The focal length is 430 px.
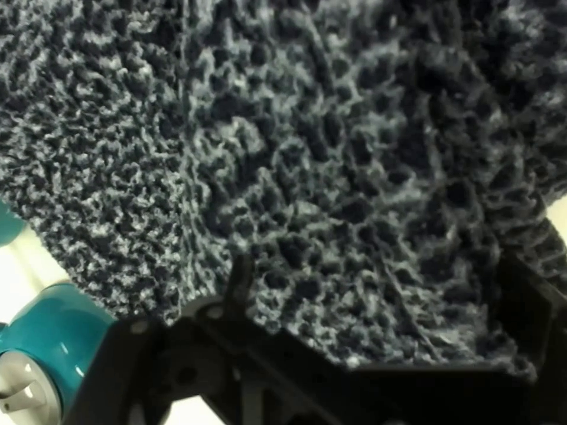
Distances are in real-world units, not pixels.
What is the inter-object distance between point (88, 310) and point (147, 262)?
0.506ft

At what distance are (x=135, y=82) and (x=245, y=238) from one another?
9.4 centimetres

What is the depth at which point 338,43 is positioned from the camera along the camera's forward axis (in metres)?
0.109

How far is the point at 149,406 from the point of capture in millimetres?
97

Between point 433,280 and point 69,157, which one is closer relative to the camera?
point 433,280

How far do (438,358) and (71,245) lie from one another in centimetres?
19.5

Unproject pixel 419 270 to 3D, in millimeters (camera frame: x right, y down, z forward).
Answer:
(41, 18, 130)

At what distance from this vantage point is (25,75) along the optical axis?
204 mm

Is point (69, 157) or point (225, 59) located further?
point (69, 157)

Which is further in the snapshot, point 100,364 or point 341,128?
point 341,128

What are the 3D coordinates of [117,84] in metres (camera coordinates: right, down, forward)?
(-0.076, -0.059, 0.198)

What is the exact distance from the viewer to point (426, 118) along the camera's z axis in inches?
4.33

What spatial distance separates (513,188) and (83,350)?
12.82 inches

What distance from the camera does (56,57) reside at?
0.197 m

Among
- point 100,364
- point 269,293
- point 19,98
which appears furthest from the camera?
point 19,98

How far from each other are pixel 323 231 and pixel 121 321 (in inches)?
2.72

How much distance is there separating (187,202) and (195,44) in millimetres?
60

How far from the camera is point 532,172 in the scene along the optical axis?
0.474 feet

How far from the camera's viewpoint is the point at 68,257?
0.243 m

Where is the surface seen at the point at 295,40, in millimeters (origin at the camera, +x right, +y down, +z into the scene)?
(3, -48, 119)

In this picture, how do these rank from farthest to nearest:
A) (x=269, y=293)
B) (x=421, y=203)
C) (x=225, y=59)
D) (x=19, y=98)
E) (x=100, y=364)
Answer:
(x=19, y=98), (x=269, y=293), (x=225, y=59), (x=421, y=203), (x=100, y=364)

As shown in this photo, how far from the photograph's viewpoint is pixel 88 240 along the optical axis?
9.26 inches

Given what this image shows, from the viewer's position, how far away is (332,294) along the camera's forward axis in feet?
0.515
